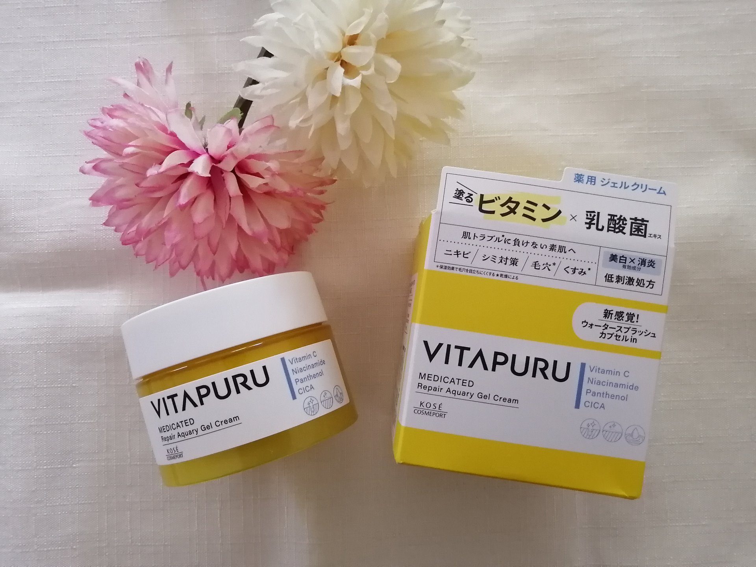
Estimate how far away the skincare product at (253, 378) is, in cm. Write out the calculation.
Edges: (141, 407), (336, 346)
Actual size ≈ 7.4 cm
Size in the image = √((336 - 141)² + (407 - 346)²) = 204 px
Focal length ≈ 590 px
Distance from the camera = focal length × actual size / size in the image = 590 × 7.4 / 204 = 21.4 cm
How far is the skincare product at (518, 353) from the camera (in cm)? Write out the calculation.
Edges: (565, 168), (524, 481)
Actual size ≈ 11.4 cm
Size in the image = √((565 - 524)² + (481 - 168)²) = 316 px
Distance from the camera = focal length × actual size / size in the image = 590 × 11.4 / 316 = 21.3 cm
